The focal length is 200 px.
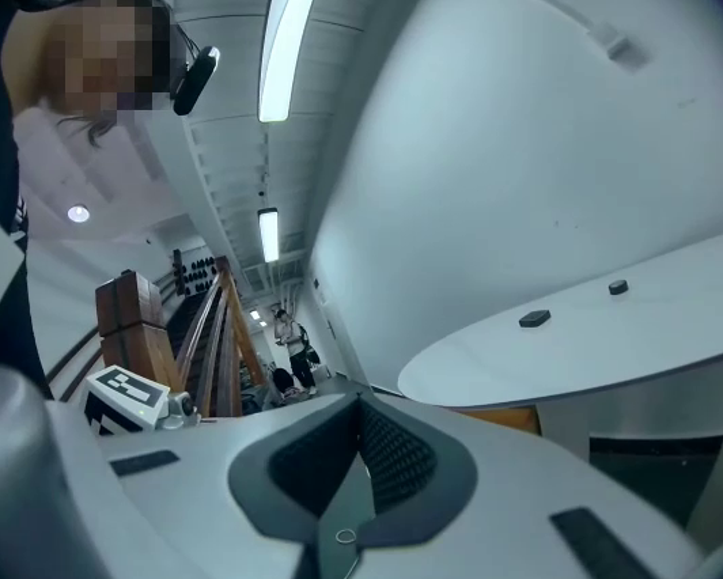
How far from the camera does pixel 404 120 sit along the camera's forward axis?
0.904 metres

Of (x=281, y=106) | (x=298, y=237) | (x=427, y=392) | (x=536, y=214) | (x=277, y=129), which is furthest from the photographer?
(x=298, y=237)

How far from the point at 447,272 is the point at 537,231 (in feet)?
1.631

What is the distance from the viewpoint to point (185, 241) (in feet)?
14.966

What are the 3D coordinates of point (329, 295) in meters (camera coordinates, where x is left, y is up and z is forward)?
(0.477, -0.091, 3.005)

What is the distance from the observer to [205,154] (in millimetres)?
1234

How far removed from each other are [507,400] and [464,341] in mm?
387

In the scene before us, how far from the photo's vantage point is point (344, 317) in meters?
2.717

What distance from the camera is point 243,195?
1907 millimetres

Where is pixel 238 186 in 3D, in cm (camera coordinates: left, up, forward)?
(125.4, 105.3, 176.1)

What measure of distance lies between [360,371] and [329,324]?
3.436 ft

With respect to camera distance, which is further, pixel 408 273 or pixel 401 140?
pixel 408 273

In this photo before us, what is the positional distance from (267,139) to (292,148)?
10.94 inches

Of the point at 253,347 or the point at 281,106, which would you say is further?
the point at 253,347

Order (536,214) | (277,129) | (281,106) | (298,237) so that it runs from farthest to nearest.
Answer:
1. (298,237)
2. (277,129)
3. (281,106)
4. (536,214)

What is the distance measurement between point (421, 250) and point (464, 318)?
0.453 m

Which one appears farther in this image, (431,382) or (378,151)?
(378,151)

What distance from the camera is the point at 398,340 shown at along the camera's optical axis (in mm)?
1699

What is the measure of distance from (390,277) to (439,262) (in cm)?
50.1

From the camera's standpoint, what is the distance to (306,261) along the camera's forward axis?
3503 mm

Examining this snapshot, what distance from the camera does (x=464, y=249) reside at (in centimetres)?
90.3

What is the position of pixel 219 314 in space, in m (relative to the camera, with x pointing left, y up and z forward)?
(1.152, -0.204, 1.445)

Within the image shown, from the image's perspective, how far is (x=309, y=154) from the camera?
1.782 m
